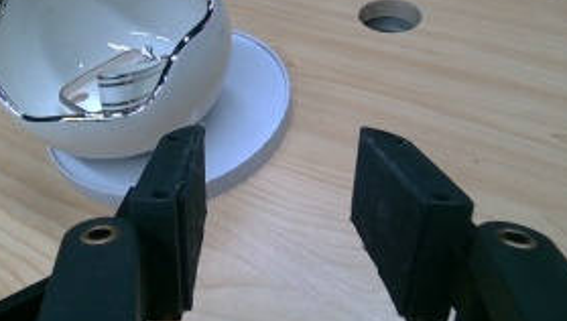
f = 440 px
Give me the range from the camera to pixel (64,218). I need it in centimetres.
25.3 cm
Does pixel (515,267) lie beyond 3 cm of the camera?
Yes
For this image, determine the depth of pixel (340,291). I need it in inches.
8.6 in
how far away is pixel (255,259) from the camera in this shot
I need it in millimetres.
231 mm
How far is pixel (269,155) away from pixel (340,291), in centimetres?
9.2 cm
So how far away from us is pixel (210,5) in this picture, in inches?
8.7 in
